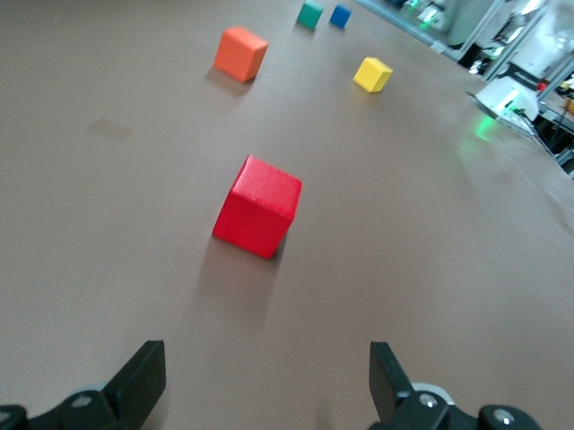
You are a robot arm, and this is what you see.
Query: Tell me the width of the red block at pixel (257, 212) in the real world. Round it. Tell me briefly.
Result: 5 cm or so.
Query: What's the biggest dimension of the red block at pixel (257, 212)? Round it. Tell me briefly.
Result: Looks like 7 cm.
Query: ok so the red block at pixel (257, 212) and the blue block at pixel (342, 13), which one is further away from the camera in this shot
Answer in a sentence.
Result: The blue block is more distant.
